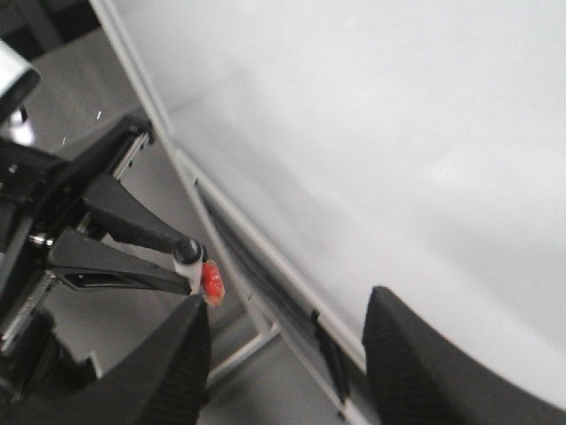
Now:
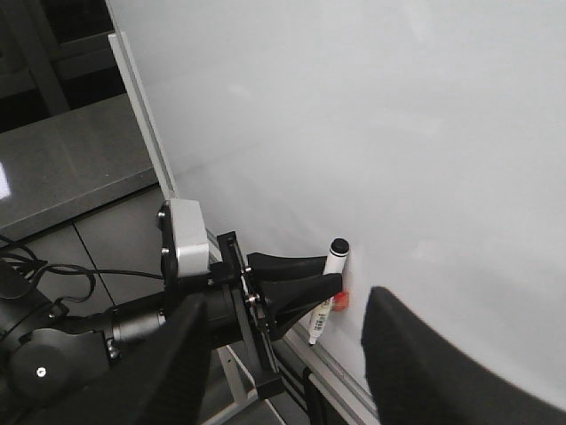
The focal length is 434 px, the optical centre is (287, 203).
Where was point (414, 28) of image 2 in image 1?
out of view
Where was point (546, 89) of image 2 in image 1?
out of view
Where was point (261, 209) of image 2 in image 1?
[249, 144]
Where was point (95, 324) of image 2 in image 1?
moved
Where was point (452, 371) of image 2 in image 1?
on the gripper
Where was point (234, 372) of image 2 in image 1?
[253, 306]
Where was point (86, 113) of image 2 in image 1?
[76, 47]
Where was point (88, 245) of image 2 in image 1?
hidden
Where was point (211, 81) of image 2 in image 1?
out of view
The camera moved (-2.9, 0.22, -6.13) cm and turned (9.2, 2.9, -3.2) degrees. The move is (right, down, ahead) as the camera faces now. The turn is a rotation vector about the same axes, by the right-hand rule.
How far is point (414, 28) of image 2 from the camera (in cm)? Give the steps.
In image 1: out of view, so can't triangulate
Depth by eye ~ 22.4 cm
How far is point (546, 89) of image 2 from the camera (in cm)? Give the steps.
In image 1: out of view, so can't triangulate
Depth by eye ~ 18.1 cm
